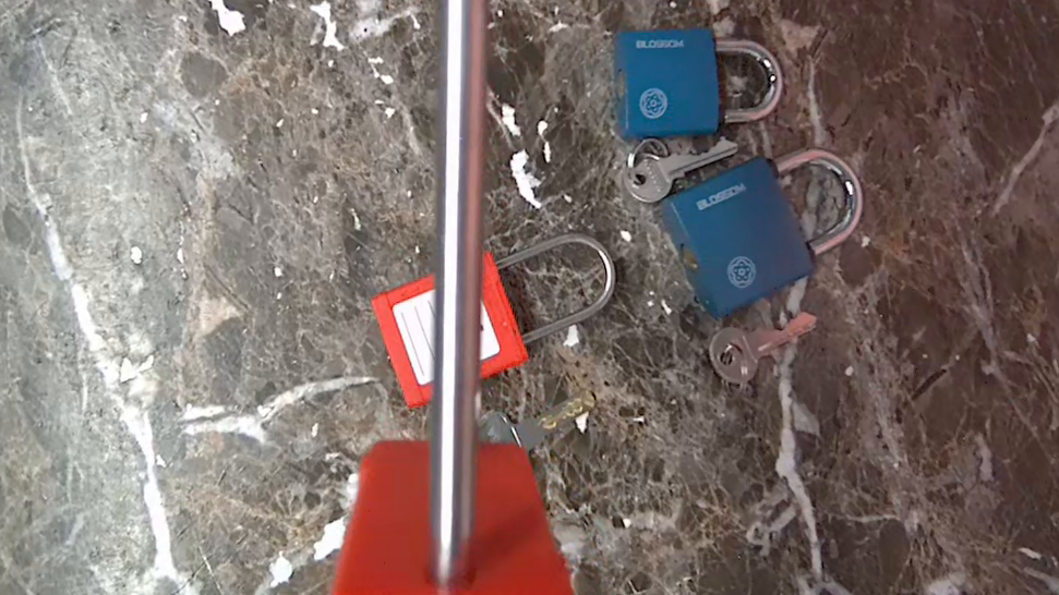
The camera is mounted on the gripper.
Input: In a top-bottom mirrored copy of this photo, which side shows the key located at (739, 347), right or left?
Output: right
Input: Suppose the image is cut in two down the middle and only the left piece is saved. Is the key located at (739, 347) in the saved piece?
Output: no
